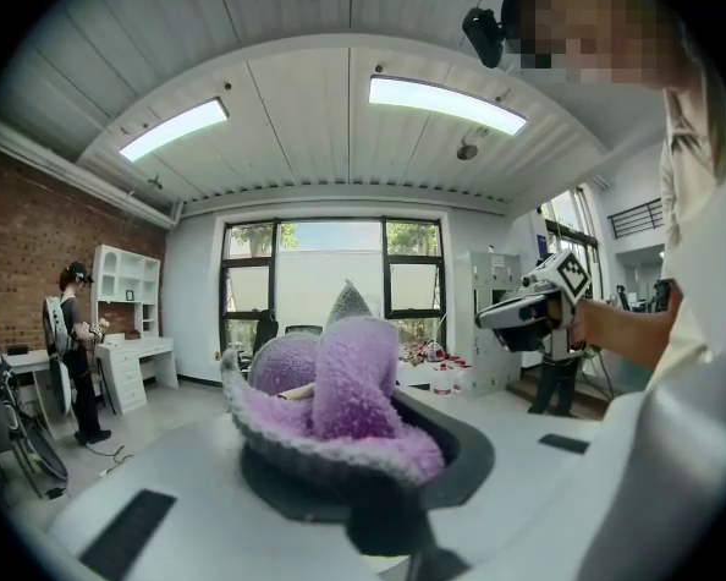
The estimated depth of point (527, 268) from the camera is 261.3 cm.
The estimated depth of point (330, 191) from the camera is 237.9 cm.
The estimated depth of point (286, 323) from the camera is 263.8 cm.
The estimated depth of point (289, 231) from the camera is 275.5 cm.
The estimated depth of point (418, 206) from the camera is 256.1 cm.
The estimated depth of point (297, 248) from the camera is 274.2 cm.
